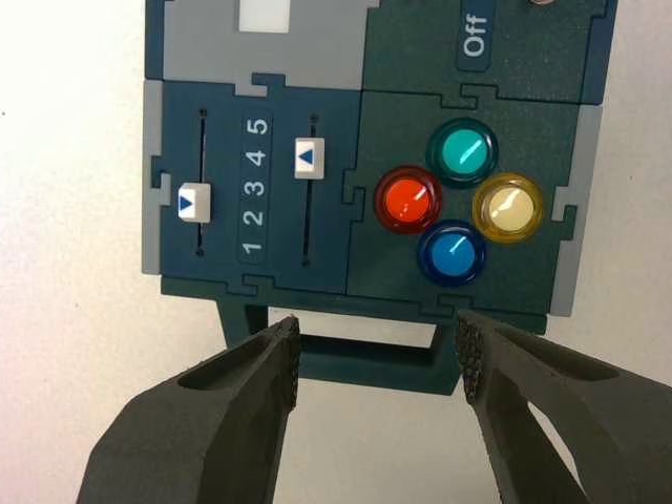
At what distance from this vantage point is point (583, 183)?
0.204m

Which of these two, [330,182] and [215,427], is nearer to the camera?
[215,427]

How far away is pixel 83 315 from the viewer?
34.7 cm

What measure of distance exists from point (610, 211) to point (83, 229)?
0.364m

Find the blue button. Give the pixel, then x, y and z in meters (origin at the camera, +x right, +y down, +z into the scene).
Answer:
(452, 253), at (0.053, 0.001, 0.208)

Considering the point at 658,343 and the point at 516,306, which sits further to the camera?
the point at 658,343

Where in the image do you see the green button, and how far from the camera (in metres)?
(463, 151), 0.200 metres

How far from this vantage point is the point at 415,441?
1.063 feet

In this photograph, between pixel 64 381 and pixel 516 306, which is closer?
pixel 516 306

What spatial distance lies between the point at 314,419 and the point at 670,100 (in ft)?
1.030

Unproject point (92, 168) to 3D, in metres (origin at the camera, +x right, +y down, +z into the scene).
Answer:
(-0.174, -0.060, 0.329)

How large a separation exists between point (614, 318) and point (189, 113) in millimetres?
287

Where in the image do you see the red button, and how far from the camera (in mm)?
(406,198), 207 mm

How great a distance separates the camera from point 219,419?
7.6 cm

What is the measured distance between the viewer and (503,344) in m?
0.104

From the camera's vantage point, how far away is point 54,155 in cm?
33.2

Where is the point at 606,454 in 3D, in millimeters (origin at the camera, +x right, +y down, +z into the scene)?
(41, 31, 68)

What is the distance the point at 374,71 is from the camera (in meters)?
0.210

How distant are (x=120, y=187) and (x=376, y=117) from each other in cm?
20.9

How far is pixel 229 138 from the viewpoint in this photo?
0.734ft
